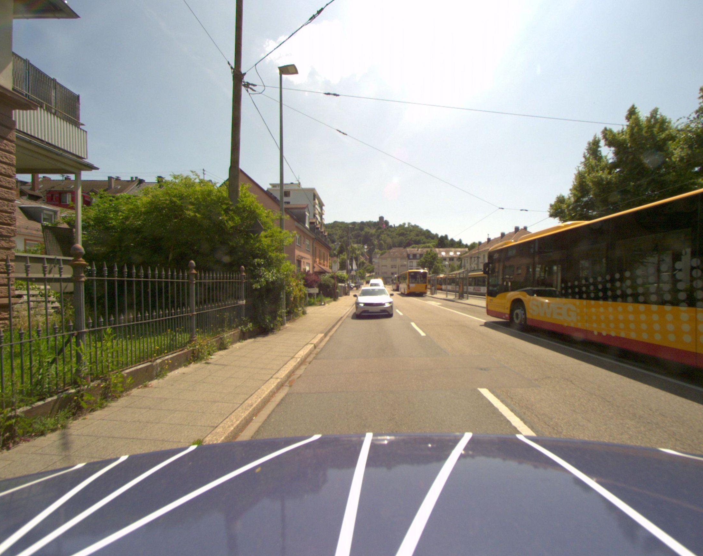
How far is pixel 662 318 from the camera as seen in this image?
13.9 feet

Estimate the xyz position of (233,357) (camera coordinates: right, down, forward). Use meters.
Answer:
(-2.46, 1.66, 6.26)

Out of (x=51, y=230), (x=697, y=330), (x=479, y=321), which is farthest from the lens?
(x=479, y=321)

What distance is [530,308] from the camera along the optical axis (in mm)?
7990

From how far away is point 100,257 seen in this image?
31.0 feet

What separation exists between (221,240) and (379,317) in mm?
8742

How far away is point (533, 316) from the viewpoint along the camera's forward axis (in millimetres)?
7867

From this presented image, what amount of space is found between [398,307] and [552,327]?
43.7ft

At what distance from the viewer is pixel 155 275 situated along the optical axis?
354 inches

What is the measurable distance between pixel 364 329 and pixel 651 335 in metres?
7.87

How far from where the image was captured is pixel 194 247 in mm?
8483

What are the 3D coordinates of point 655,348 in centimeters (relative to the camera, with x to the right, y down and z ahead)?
(483, 111, 431)

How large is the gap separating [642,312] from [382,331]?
22.6ft

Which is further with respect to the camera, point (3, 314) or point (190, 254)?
point (190, 254)

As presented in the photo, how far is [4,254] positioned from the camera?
6131 mm

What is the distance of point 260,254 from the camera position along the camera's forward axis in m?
8.31

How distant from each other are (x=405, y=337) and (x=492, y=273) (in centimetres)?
476

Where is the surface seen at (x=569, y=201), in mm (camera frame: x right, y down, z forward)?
(17517, -6084, 22588)

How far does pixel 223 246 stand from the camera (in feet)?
26.3

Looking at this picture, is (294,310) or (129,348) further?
(294,310)

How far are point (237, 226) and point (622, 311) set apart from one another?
8703 millimetres

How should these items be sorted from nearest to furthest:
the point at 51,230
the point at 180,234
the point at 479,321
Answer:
the point at 180,234
the point at 51,230
the point at 479,321

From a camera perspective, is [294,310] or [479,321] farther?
[479,321]
